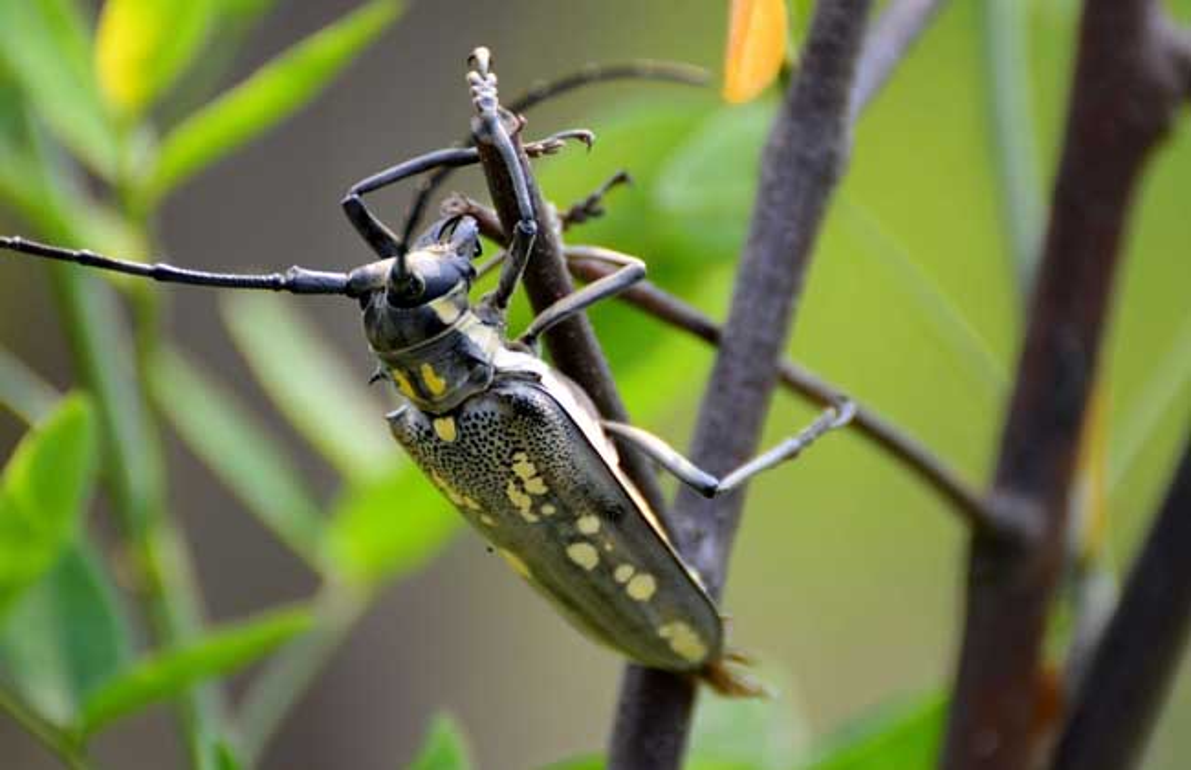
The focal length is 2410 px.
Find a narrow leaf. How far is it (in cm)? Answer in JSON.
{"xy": [189, 666], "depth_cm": 24.4}
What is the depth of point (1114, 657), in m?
0.239
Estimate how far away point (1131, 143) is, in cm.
26.0
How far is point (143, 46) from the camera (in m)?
0.273
